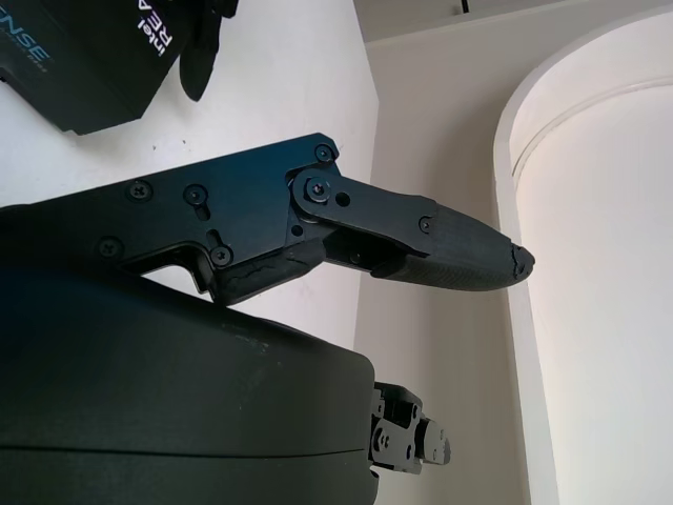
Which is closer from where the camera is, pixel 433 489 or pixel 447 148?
pixel 433 489

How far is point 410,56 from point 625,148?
69.3 centimetres

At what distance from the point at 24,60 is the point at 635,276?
3.135 ft

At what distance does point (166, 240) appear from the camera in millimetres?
72

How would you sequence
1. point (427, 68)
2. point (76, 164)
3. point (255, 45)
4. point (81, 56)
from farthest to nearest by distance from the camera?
point (427, 68), point (255, 45), point (76, 164), point (81, 56)

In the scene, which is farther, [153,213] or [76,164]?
[76,164]

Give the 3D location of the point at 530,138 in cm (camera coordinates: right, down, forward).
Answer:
(45.6, -28.3, 101.2)

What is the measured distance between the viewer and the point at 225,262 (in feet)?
0.250

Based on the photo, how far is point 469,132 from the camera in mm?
1101

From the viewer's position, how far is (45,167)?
19.3 centimetres

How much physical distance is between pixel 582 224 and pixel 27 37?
965 millimetres

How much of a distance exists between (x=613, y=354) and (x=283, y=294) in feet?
2.148

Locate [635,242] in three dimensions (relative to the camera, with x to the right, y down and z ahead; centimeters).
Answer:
(59.3, -2.2, 83.6)

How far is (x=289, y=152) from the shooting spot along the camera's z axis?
0.088 metres

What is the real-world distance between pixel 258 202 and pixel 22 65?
0.533ft

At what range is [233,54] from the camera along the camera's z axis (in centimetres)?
35.0

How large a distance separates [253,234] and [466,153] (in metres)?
1.076

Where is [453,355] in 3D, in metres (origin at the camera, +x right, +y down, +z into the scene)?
(0.222, 0.208, 0.846)

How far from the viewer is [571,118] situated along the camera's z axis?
3.373 ft

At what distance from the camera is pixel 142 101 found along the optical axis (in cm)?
19.6

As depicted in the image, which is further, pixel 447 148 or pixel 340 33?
pixel 447 148

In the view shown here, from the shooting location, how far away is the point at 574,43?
0.931 m

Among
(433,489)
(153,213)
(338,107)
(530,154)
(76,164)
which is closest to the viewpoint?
(153,213)
